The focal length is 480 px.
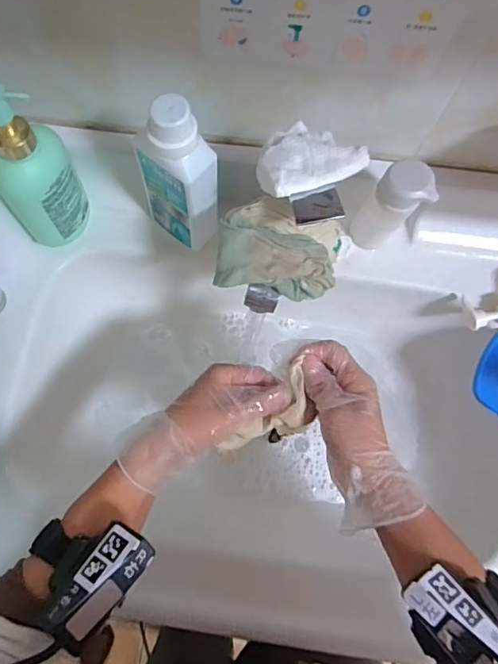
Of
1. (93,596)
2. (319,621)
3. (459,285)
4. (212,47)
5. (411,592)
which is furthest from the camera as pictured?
(459,285)

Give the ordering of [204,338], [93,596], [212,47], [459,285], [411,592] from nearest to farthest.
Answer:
[93,596], [411,592], [212,47], [459,285], [204,338]

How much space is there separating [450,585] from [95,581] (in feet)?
0.713

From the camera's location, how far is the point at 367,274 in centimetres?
57.7

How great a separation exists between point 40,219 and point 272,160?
0.804 feet

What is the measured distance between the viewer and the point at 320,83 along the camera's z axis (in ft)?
1.401

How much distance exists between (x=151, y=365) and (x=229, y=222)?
28.0cm

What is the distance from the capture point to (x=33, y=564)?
12.86 inches

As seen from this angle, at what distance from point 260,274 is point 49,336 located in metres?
0.280

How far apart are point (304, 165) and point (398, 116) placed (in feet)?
0.478

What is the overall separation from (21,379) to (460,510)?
1.636 ft

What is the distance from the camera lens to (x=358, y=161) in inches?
15.57

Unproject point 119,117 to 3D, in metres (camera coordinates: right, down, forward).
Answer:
(-0.148, -0.244, 0.509)

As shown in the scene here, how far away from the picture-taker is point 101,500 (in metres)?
0.350

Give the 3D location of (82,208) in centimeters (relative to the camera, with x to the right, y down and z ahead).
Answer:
(-18.8, -14.0, 51.1)

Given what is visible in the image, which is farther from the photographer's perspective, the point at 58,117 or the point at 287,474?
the point at 287,474

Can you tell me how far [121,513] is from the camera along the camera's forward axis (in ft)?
1.154

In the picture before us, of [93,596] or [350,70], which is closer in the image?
[93,596]

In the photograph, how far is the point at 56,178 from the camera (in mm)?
431

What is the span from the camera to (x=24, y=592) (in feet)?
1.012

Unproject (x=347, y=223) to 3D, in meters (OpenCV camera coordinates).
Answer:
(0.117, -0.132, 0.573)

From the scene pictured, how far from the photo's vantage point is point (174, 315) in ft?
2.062

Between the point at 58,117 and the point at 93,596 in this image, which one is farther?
the point at 58,117
